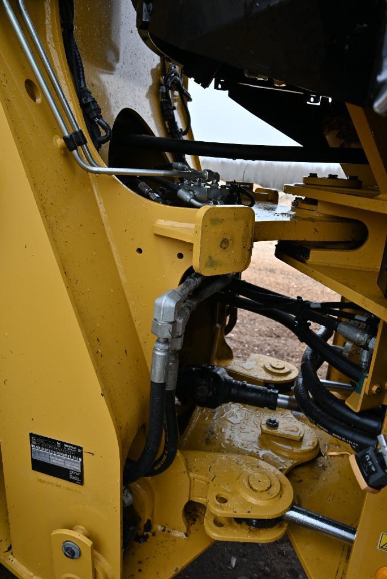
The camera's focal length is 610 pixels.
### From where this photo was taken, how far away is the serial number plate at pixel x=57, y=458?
About 1.6 metres

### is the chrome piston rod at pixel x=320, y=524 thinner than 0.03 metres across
No

